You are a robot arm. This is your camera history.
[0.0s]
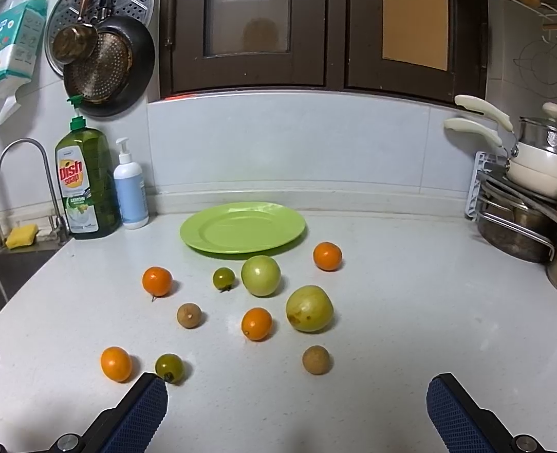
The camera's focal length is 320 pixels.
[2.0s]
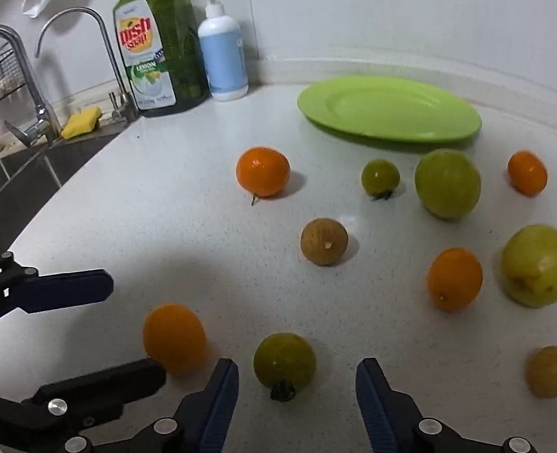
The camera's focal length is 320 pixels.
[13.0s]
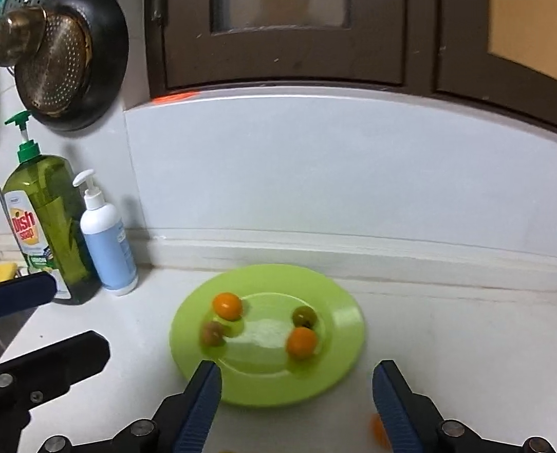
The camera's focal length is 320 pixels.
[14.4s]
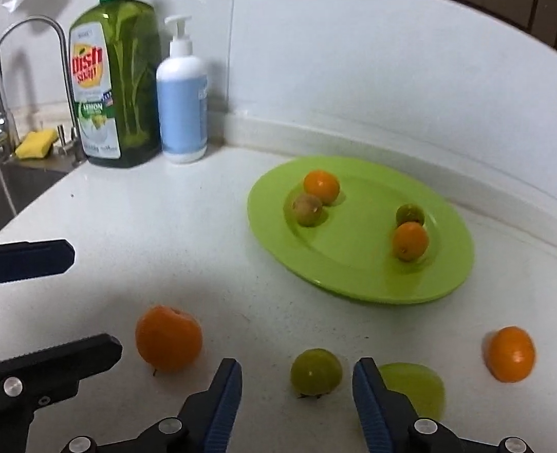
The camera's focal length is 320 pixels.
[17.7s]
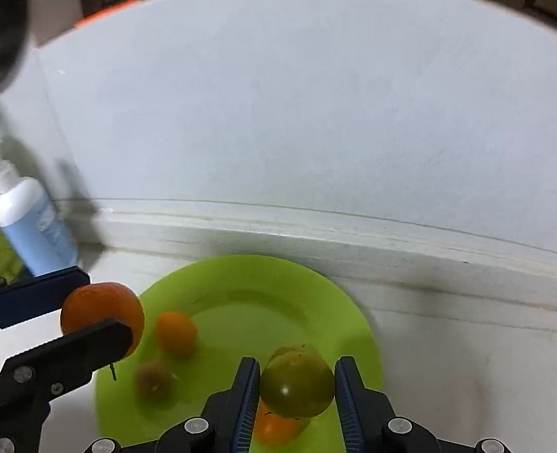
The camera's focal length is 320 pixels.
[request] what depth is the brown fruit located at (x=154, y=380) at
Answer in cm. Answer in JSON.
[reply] {"answer_cm": 19.5}
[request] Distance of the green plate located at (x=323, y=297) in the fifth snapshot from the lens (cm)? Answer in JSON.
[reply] {"answer_cm": 25.1}
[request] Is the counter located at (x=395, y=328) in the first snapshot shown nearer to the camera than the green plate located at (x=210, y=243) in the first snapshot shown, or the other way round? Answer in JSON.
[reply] {"answer": "counter"}
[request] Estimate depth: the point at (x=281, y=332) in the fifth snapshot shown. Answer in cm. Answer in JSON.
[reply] {"answer_cm": 24.3}
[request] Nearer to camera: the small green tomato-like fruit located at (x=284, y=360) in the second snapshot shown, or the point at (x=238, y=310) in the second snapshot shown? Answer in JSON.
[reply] {"answer": "small green tomato-like fruit located at (x=284, y=360) in the second snapshot shown"}
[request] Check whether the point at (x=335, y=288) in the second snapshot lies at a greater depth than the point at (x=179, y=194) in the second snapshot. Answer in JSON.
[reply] {"answer": false}
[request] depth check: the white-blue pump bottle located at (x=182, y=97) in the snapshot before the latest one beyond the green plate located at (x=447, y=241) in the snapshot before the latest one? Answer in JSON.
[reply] {"answer": true}
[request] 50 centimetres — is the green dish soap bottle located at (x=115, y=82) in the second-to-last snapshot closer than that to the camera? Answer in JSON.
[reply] {"answer": true}
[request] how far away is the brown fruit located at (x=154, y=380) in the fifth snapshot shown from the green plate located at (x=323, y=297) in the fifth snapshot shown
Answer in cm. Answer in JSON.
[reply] {"answer_cm": 14.8}
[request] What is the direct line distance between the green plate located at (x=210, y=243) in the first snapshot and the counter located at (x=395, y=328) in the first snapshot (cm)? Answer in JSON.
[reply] {"answer_cm": 32.6}
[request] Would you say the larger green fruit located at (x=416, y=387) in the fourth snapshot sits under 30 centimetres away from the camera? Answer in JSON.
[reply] {"answer": true}
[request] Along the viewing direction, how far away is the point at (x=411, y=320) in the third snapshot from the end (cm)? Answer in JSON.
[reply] {"answer_cm": 36.5}
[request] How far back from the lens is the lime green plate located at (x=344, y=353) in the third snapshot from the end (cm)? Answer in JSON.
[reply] {"answer_cm": 30.5}
